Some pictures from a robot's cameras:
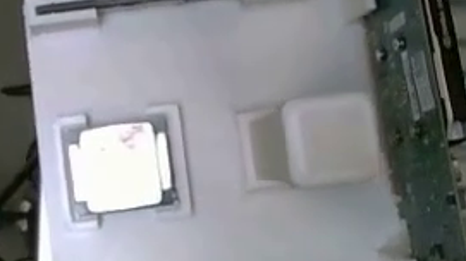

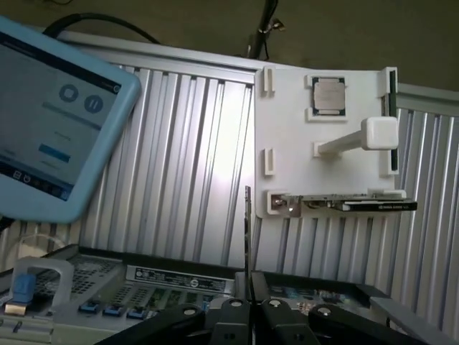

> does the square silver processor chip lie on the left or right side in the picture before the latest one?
left
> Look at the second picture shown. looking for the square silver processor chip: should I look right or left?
right
